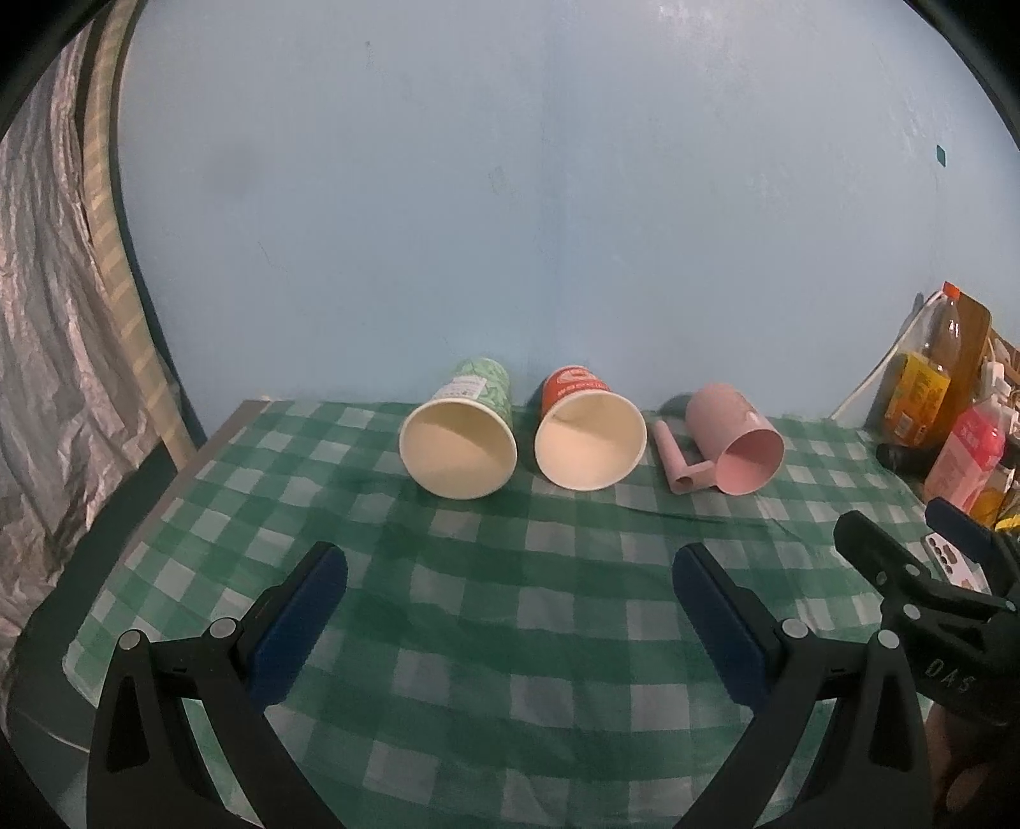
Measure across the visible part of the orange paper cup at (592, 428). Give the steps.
Actual span ≈ 9.3 cm
Opposite edges: (583, 490), (600, 379)
Span in pixels = sqrt((600 - 583)^2 + (490 - 379)^2) = 112 px
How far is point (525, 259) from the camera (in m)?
0.34
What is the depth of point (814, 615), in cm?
20.2
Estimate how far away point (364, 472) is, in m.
0.32
